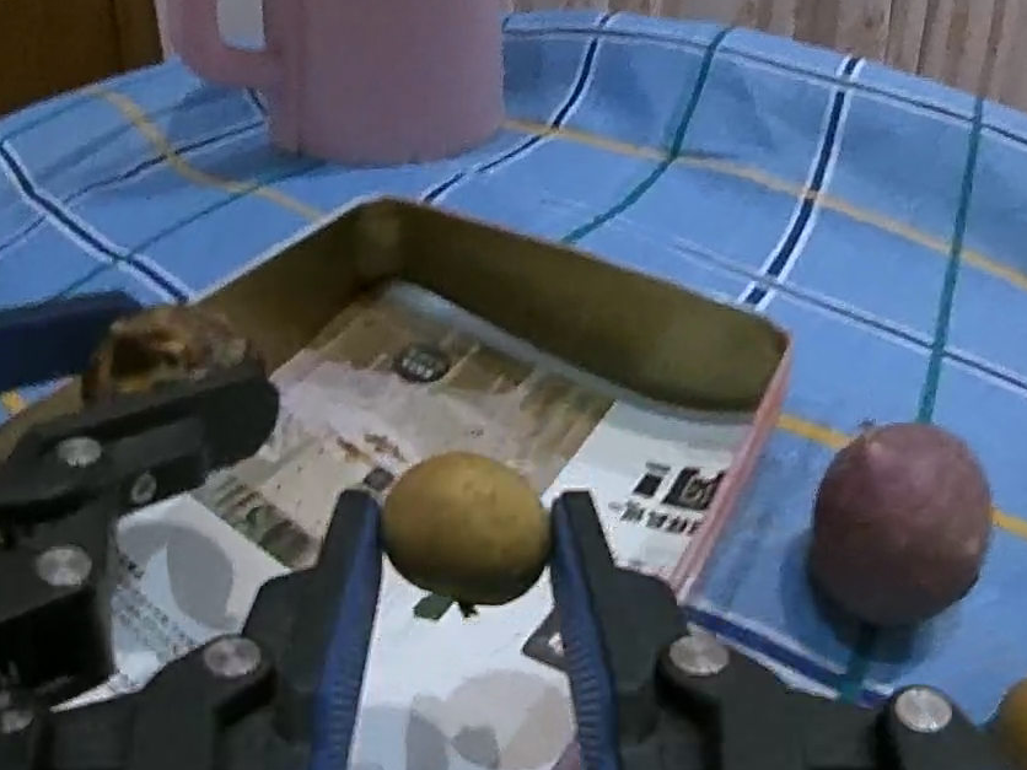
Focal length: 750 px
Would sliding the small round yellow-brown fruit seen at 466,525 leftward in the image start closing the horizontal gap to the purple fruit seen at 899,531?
No
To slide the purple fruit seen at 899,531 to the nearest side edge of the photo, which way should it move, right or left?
Right
